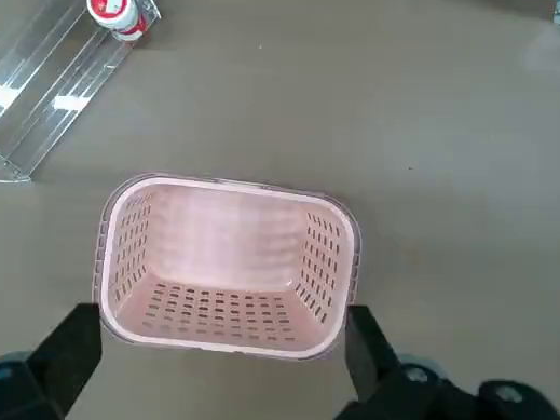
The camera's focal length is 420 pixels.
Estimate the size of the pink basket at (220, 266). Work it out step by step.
True size: about 29.5 cm
Edge pixels: (97, 253), (355, 280)
Size in the image = sqrt((355 - 97)^2 + (280 - 253)^2) = 259 px
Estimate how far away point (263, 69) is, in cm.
64.2
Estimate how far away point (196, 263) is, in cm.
64.8
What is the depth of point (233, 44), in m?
0.64
